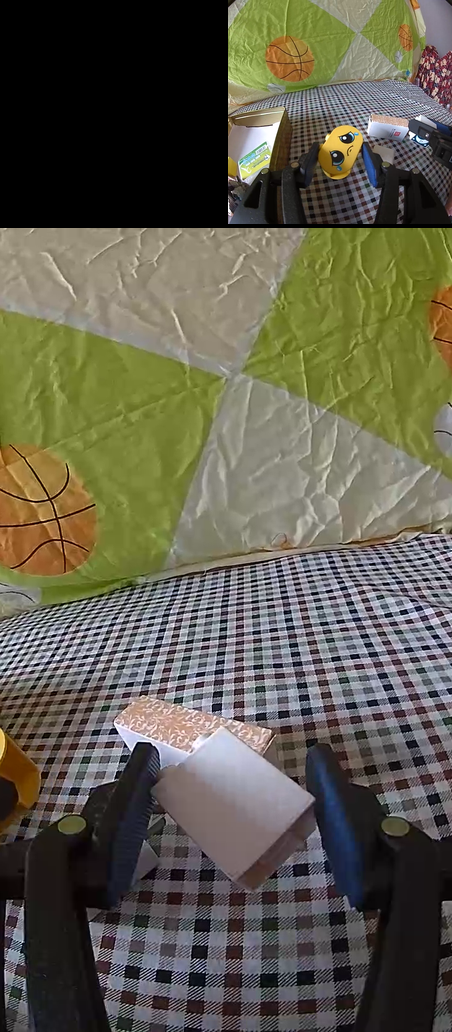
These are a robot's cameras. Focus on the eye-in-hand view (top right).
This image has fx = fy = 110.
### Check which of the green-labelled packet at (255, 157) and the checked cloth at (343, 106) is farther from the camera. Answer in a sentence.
Of the green-labelled packet at (255, 157) and the checked cloth at (343, 106), the one with the larger depth is the checked cloth.

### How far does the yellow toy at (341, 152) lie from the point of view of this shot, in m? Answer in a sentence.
The distance between the lens and the yellow toy at (341, 152) is 0.104 m.

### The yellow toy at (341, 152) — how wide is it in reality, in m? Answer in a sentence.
To fit around the yellow toy at (341, 152), the fingers should spread 0.038 m.

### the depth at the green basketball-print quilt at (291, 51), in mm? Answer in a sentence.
The green basketball-print quilt at (291, 51) appears at a camera distance of 244 mm.

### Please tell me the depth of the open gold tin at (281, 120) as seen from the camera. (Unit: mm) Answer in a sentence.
From the viewpoint of this photo, the open gold tin at (281, 120) is 153 mm away.

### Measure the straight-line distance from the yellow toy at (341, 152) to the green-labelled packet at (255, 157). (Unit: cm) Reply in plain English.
Straight-line distance, the yellow toy at (341, 152) to the green-labelled packet at (255, 157): 13.0 cm.

